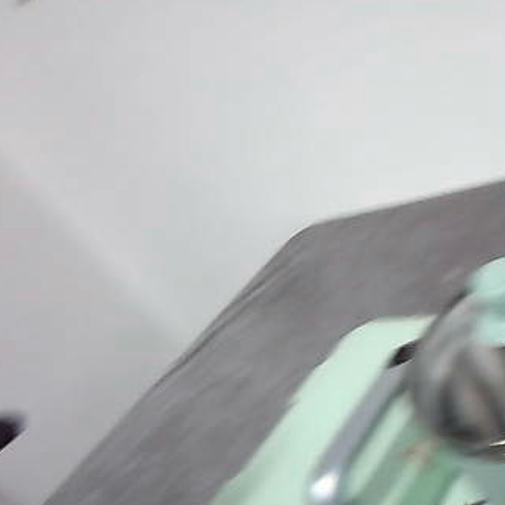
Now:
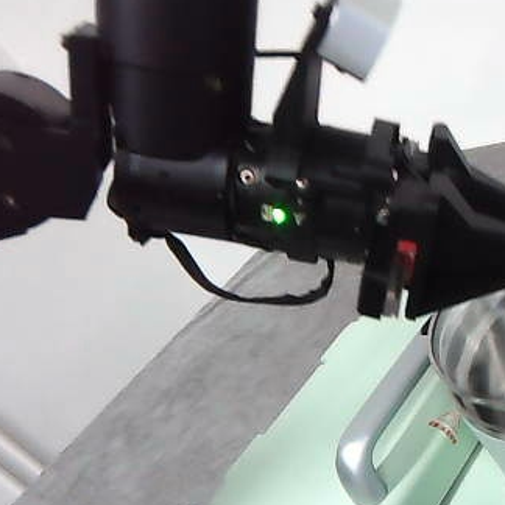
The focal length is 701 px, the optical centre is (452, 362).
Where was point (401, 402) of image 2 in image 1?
[373, 433]
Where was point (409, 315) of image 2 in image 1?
moved
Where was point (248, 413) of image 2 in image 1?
[223, 461]
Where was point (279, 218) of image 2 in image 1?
moved
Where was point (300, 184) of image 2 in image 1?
moved
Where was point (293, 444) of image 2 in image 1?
[267, 484]
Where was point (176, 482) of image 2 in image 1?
out of view
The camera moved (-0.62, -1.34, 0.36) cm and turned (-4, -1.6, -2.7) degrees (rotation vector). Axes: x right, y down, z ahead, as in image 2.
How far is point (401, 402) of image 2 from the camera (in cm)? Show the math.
In image 1: (373, 433)
Lens distortion: small
Corrected for the turn = (373, 433) rotated by (4, 1.6, 2.7) degrees = (391, 380)
Shift in y = 380 − 402 = -22 px
Pixels from centre = 380 − 362 = 18 px
Depth = (focal length × move down − pixels from centre × move ahead) / shift = (701 × (-1.34) − 18 × 0.36) / (-22) = (-939.34 − 6.48) / (-22) = -945.82 / (-22) = 43.0 cm
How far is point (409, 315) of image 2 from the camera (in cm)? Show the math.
In image 1: it moved, so can't triangulate
Depth by eye ≈ 32.8 cm
